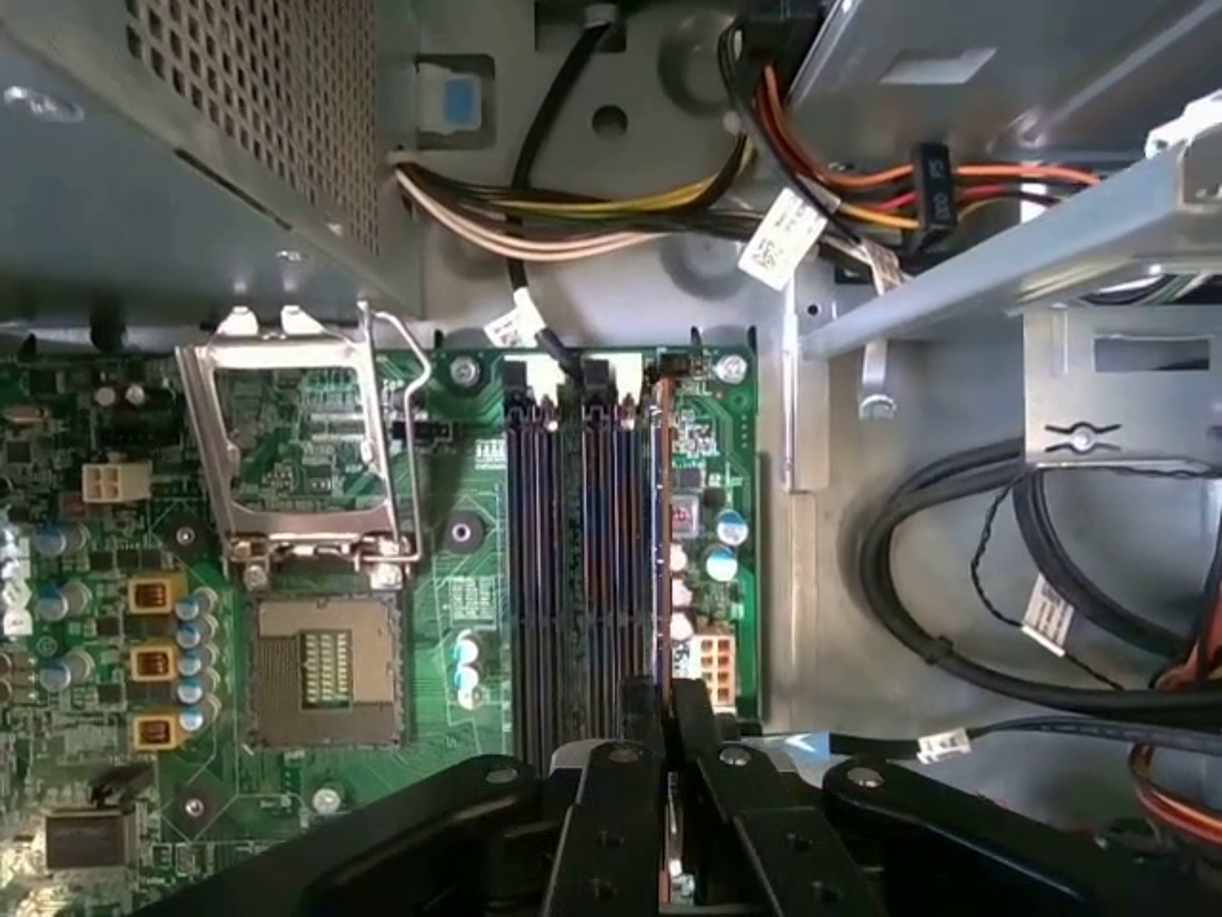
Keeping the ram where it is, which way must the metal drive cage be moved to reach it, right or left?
Left

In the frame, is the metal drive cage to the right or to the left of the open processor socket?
Right

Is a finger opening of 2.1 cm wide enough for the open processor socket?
No

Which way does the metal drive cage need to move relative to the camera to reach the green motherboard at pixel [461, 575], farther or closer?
Farther

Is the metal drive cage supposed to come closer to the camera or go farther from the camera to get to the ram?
Farther

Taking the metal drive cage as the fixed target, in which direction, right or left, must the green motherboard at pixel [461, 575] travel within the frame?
Right

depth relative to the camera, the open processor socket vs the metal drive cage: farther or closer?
Farther

